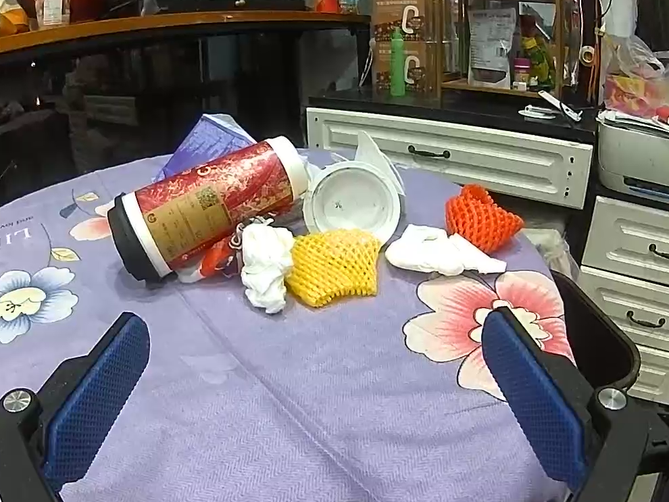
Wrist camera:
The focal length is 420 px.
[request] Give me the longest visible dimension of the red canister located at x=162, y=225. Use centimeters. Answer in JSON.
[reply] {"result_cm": 17.9}
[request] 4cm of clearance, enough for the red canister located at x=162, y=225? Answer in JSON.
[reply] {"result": false}
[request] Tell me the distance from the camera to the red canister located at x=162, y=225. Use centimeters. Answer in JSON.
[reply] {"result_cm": 32.5}
